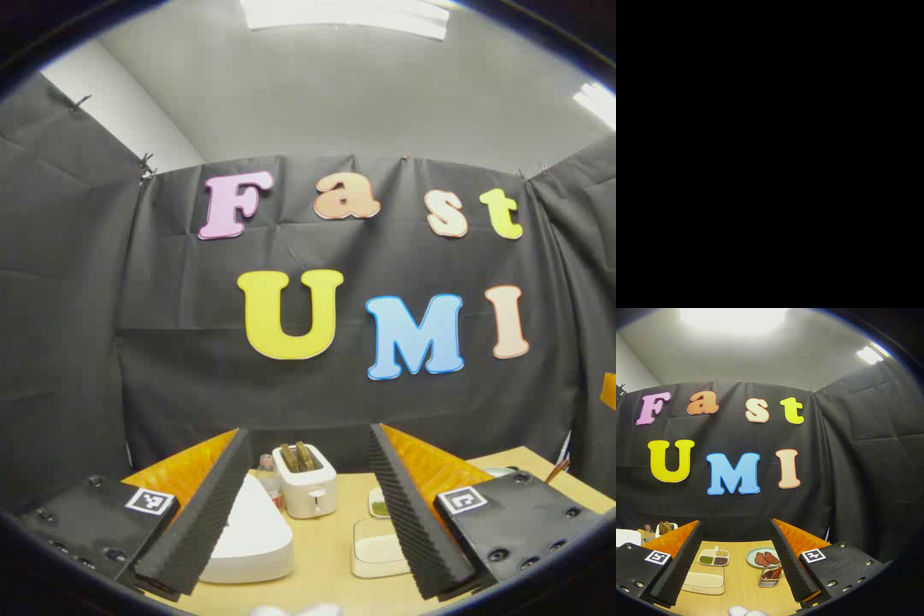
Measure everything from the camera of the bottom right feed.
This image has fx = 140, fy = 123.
how far behind pixel (674, 461), depth-wise, is pixel (717, 432)? Give it in cm. Answer: 12.8 centimetres
Give the depth of pixel (783, 431) relative to the camera. Give it in cm. Answer: 101.5 centimetres
What distance separates pixel (726, 434) from pixel (783, 431)? Give it in cm. Answer: 41.5 centimetres
Pick the farther one: pixel (838, 414) or pixel (851, 490). Answer: pixel (838, 414)
What is the distance between the camera and pixel (711, 402)? Give it in cm. Answer: 84.1 centimetres
Depth to pixel (726, 434), please. Give it in cm. Answer: 85.8 centimetres
